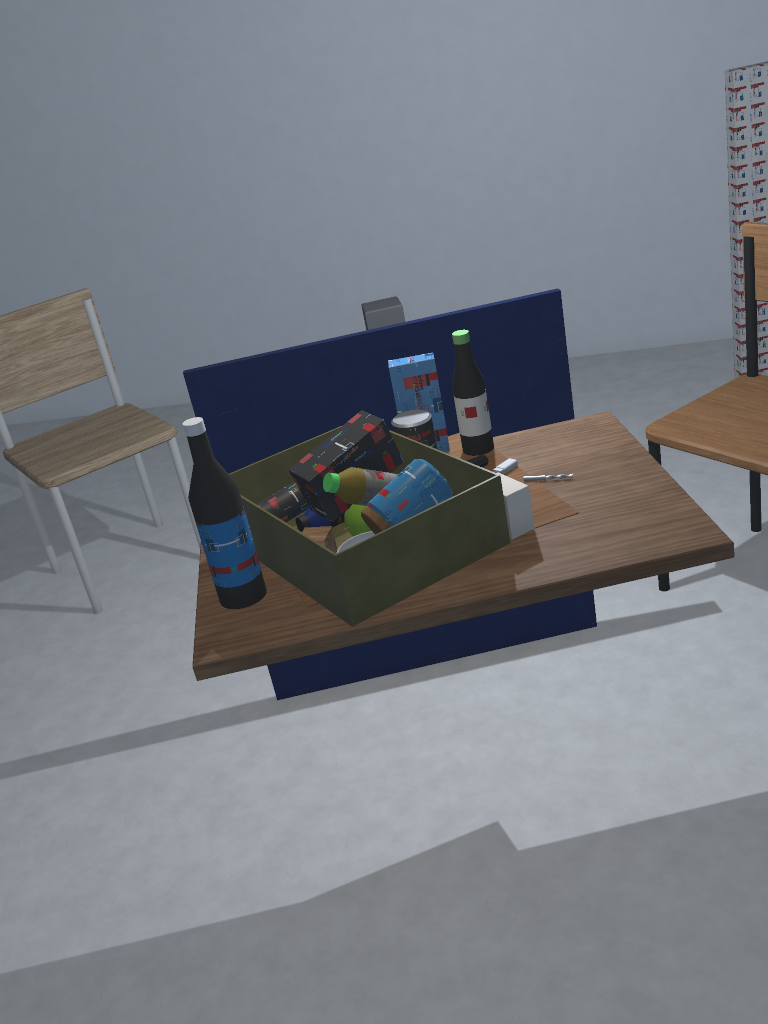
* **the bottle at <357, 484> ↔ the spot at pixel <665, 230> distance:** 2.9 metres.
* **front-most of the spot at pixel <665, 230>, the jar at <406, 496>:** The jar at <406, 496>.
* **the bottle at <357, 484> depth:** 1.6 metres.
* **distance camera to the spot at pixel <241, 526>:** 1.5 metres.
* **depth difference (the spot at pixel <129, 585> farther than the spot at pixel <218, 880>):** 1.2 metres.
* **the spot at pixel <486, 472> depth:** 1.6 metres.
* **the spot at pixel <152, 958> observed depth:** 1.9 metres.
